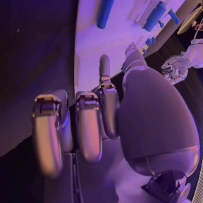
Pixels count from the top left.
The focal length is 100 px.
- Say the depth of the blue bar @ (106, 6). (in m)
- approx. 0.089 metres
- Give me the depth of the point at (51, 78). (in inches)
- approx. 6.8 inches
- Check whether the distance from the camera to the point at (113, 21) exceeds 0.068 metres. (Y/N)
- Y
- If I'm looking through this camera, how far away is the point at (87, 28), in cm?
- approx. 12.3 centimetres
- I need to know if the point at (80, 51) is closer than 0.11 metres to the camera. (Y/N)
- N
